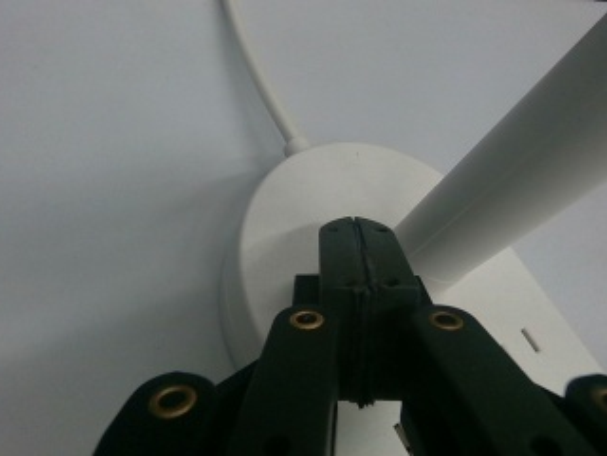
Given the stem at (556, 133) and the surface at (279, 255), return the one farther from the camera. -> surface at (279, 255)
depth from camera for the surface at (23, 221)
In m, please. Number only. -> 0.12
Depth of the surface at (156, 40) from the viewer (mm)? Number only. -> 179
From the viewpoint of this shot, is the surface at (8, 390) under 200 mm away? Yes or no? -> Yes
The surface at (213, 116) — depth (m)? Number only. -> 0.17
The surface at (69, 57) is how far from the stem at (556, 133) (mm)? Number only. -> 168
